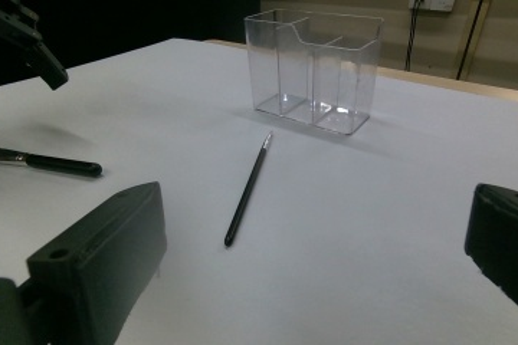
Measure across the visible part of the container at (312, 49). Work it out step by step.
Physical span ≈ 13.1 cm
Edge pixels: (249, 65), (374, 76)
Span in the image = √((374 - 249)² + (76 - 65)²) = 125 px
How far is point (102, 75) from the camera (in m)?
0.489
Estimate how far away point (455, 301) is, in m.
0.169
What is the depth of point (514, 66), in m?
1.229
